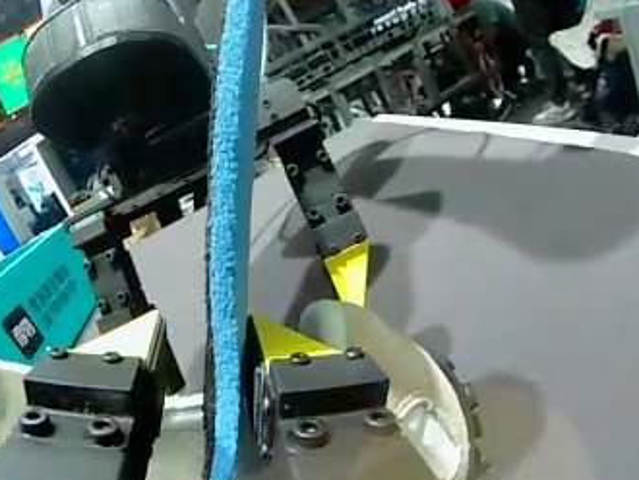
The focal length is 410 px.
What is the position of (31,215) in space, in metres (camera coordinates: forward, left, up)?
(4.907, 4.128, 0.213)

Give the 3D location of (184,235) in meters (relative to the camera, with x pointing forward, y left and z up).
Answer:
(0.740, 0.250, 0.006)

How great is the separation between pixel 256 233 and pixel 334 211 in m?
0.42

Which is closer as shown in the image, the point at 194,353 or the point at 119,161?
the point at 119,161

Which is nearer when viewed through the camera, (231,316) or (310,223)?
(231,316)

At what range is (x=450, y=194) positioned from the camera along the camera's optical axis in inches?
16.03

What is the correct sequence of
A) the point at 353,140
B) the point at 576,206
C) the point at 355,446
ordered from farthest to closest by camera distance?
the point at 353,140 > the point at 576,206 > the point at 355,446

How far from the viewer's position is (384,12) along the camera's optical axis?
2.17 meters

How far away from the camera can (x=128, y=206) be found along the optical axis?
0.18 meters

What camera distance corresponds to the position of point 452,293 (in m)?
0.28

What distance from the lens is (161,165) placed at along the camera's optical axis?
0.18 metres

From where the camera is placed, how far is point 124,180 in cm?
17.7

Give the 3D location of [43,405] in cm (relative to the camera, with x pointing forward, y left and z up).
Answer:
(6.6, 5.4, -3.8)

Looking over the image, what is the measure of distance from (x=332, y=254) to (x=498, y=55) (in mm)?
2960

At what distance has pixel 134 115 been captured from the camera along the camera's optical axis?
13.8 centimetres

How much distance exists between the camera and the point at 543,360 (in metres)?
0.19

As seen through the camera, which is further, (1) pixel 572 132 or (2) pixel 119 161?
(1) pixel 572 132

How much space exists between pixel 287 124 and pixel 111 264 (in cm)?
10.6

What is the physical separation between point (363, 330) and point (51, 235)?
1.965 ft

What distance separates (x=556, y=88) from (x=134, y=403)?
269.2 centimetres

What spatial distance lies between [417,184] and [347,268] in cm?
32.7

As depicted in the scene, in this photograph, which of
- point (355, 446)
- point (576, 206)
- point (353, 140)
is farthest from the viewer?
point (353, 140)

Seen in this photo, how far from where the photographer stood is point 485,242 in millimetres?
310
